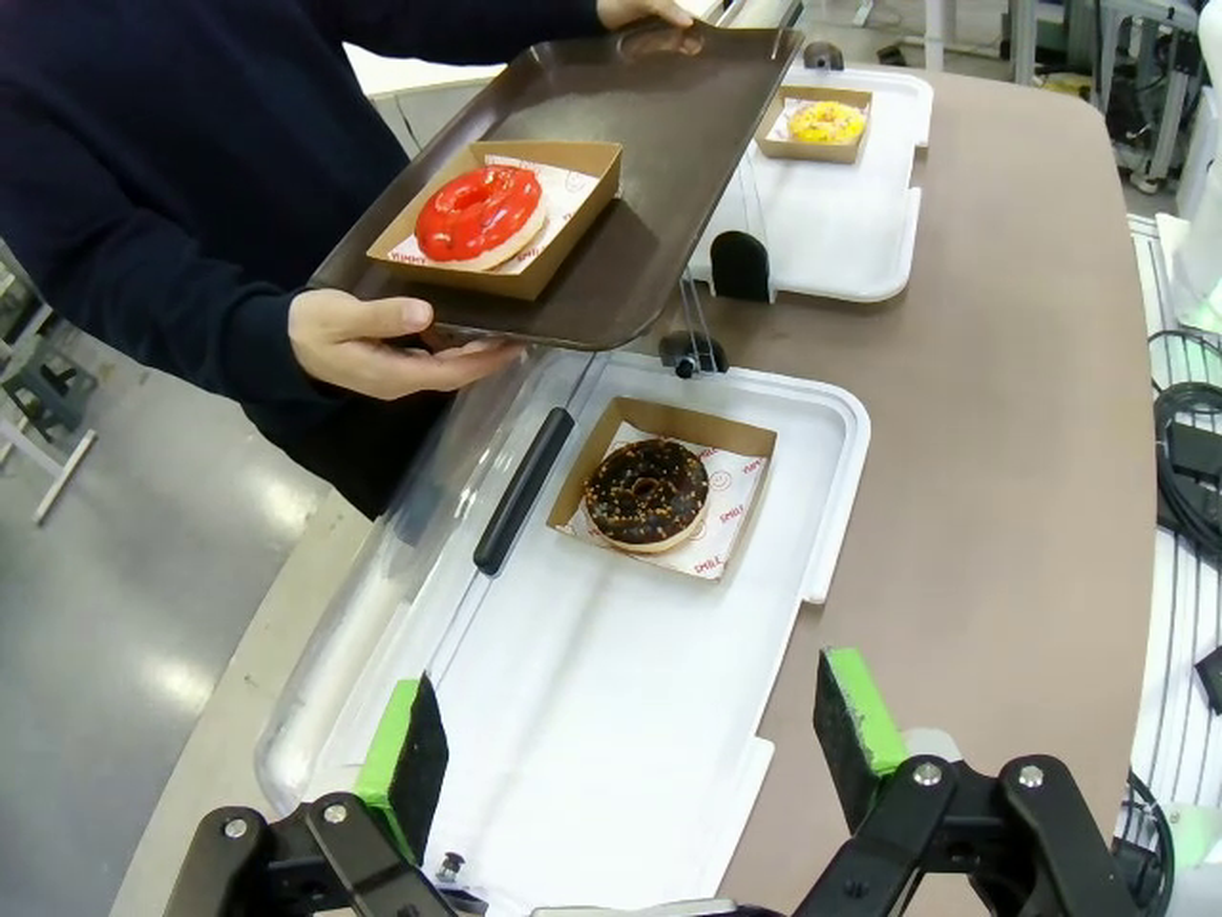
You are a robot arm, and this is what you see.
is the chocolate donut at pixel 646,495 thinner than 40 millimetres across
(yes/no)
No.
